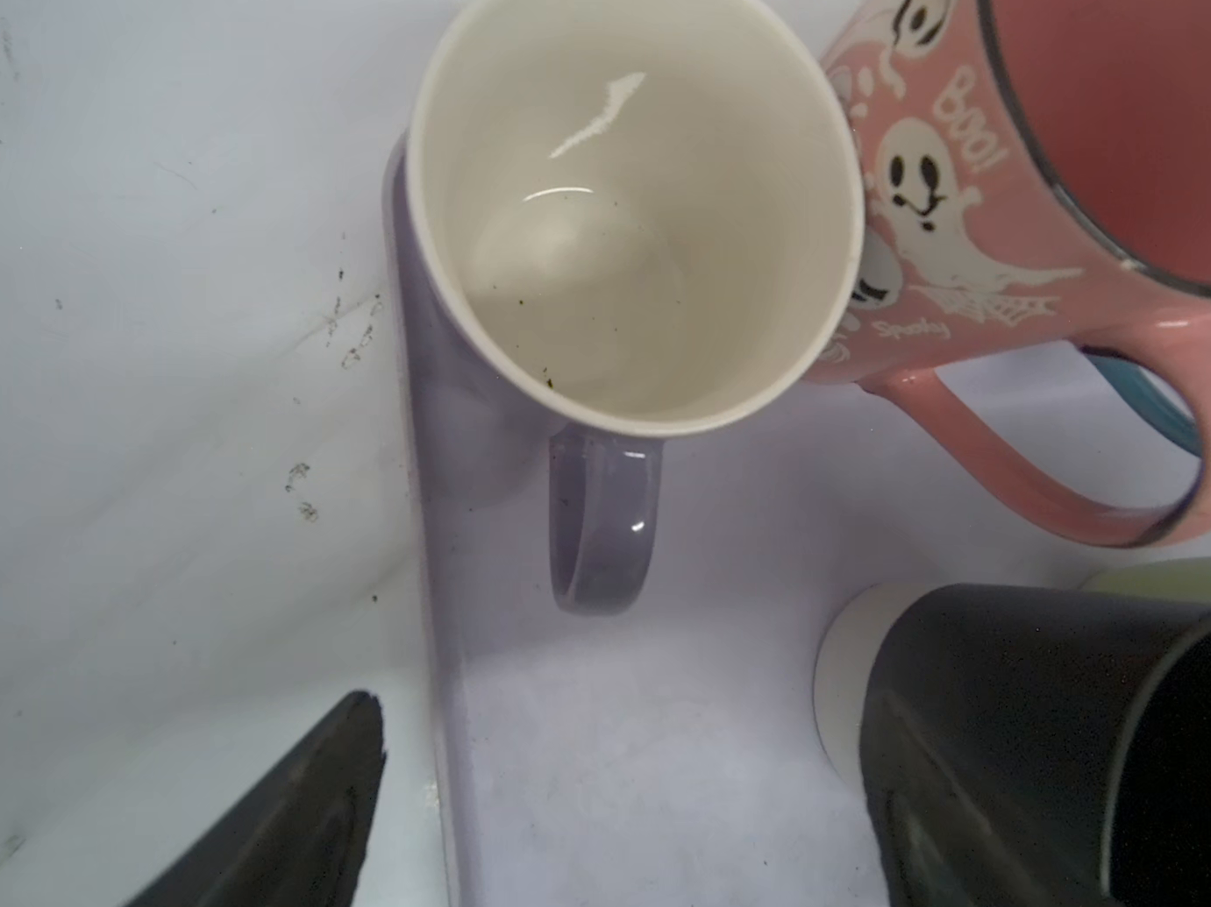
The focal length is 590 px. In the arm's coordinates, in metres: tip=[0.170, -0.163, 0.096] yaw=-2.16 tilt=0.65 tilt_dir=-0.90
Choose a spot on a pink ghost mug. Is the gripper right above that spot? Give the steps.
Pink ghost mug: pixel (1177, 116)
Spot straight below the gripper: (550, 620)
Gap right in the image ~ 0.126 m
Gap up in the image ~ 0.113 m
Image right, in the arm's axes = (cos(yaw), sin(yaw)) = (cos(-2.16), sin(-2.16)) = (-0.556, -0.831)
Image up, in the arm's axes = (-sin(yaw), cos(yaw)) = (0.831, -0.556)
Move = gap right * image right + gap up * image up = 0.126 * (-0.556, -0.831) + 0.113 * (0.831, -0.556) = (0.024, -0.168) m
New position = tip + move = (0.170, -0.163) + (0.024, -0.168) = (0.194, -0.331) m
Length of the move = sqrt(0.024**2 + (-0.168)**2) = 0.170 m
Lined up (within 0.02 m)? 0.170 >= 0.02, so no
